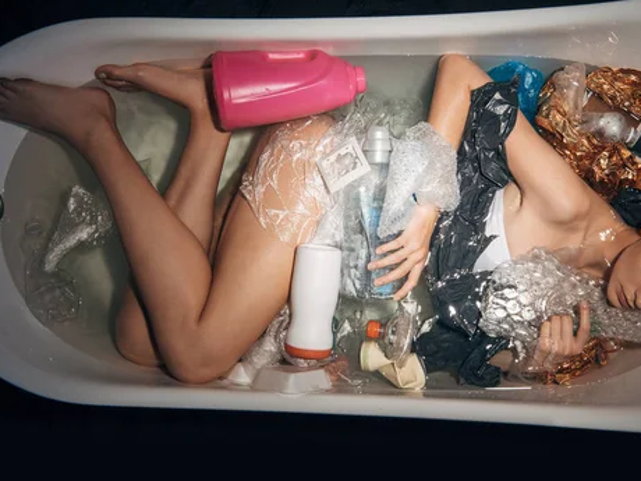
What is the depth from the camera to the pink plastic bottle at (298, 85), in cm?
102.3
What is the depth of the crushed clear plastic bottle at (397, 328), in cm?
116.6
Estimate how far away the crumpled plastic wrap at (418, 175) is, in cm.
105.4
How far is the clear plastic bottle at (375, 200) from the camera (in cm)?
111.8
